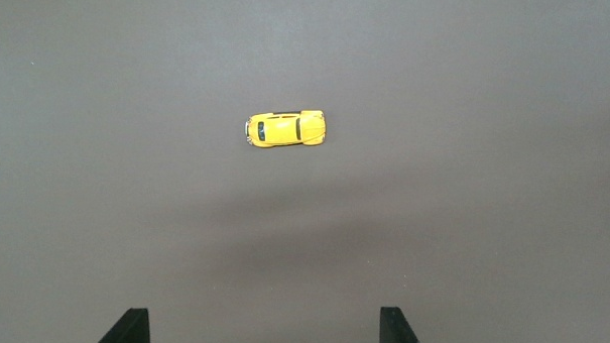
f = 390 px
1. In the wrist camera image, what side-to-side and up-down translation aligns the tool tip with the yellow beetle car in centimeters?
0.1 cm right and 8.0 cm up should do it.
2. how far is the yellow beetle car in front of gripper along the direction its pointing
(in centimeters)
36.7 cm forward.
